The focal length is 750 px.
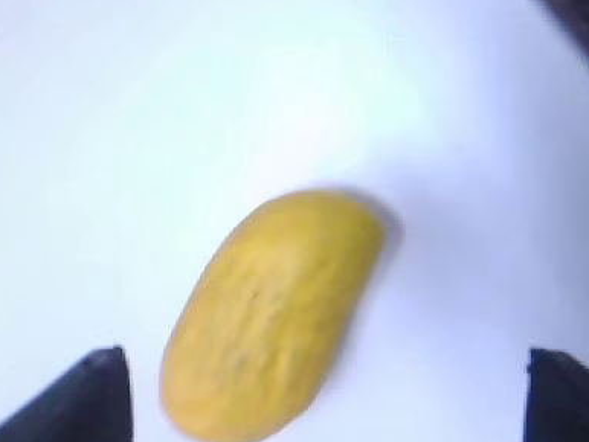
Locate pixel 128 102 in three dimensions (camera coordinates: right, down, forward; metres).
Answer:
(-0.071, -0.051, 0.322)

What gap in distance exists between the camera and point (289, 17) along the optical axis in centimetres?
30.9

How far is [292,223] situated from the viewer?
0.899ft

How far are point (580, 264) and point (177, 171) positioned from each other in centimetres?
17.3

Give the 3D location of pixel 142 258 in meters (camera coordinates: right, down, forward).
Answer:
(-0.066, 0.016, 0.330)

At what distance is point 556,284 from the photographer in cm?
30.9

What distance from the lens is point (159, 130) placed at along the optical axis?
32.2 cm

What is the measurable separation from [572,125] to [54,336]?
0.787 feet

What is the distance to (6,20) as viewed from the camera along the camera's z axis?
0.32 meters

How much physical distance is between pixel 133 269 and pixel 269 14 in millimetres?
125

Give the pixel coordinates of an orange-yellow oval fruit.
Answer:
[270, 316]

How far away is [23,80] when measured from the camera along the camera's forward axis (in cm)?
32.6

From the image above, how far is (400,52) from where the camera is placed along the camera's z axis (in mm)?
303

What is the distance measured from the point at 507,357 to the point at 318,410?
0.08 m

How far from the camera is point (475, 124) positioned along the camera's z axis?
0.30 m
